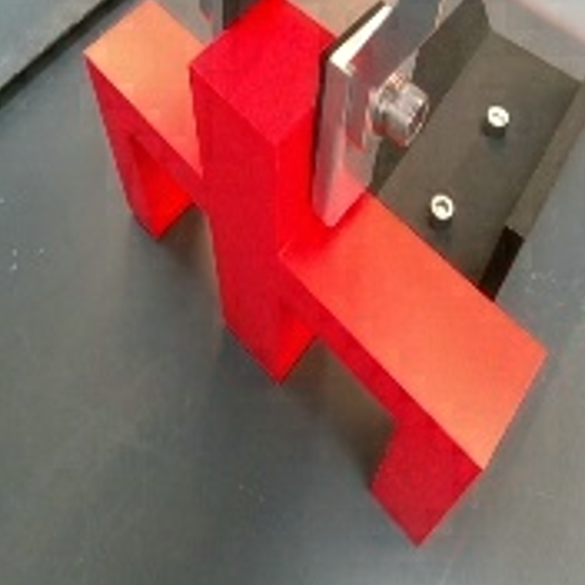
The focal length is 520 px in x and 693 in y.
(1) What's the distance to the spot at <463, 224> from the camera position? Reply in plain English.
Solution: The photo places the spot at <463, 224> at a depth of 221 mm.
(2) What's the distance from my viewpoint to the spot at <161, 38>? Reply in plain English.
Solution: The spot at <161, 38> is at a depth of 189 mm.
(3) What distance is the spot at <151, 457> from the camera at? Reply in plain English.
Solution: The spot at <151, 457> is at a depth of 188 mm.
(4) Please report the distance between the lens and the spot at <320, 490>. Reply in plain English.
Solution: Seen from the camera, the spot at <320, 490> lies at a depth of 185 mm.
